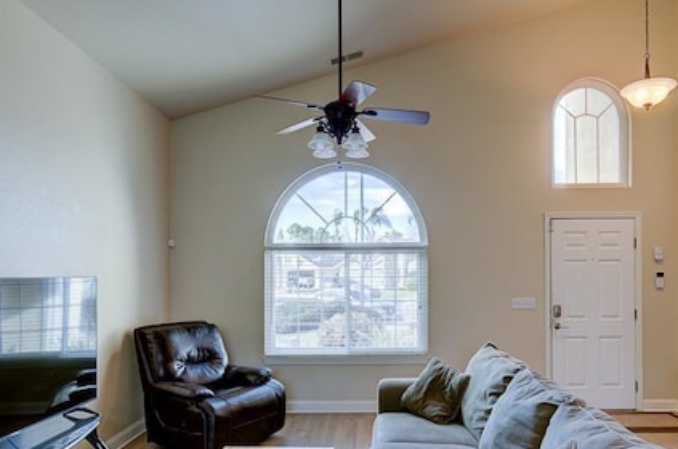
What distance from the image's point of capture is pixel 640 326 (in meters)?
4.95

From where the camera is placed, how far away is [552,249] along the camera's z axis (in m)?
5.09

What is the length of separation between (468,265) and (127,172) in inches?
137

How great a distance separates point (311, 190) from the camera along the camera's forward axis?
211 inches

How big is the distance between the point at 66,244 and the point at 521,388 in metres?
3.24

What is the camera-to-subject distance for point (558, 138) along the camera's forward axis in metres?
5.30

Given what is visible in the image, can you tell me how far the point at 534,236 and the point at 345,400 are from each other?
2675 millimetres

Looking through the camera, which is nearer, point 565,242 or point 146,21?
point 146,21

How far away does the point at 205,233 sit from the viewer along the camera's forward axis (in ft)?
17.5

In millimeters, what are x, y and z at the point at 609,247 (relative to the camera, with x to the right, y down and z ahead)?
(2905, 258, 5064)

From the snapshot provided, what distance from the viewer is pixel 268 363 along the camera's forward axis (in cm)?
510

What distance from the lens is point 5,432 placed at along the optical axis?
97.3 inches

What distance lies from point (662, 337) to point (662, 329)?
87 mm

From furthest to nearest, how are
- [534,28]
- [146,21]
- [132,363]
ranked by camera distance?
1. [534,28]
2. [132,363]
3. [146,21]

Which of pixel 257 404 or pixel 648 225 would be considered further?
pixel 648 225

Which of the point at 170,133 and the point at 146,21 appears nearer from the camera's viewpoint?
the point at 146,21

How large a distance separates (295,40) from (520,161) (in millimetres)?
2620

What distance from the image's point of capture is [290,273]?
5230 mm

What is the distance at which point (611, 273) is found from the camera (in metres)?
5.03

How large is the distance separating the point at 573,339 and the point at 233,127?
432cm

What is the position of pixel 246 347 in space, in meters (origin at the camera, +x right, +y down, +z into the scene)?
(-0.99, 1.33, 5.15)

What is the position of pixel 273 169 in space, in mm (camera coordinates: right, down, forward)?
(-699, -579, 5344)

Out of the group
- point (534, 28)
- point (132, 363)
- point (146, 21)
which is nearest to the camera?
point (146, 21)
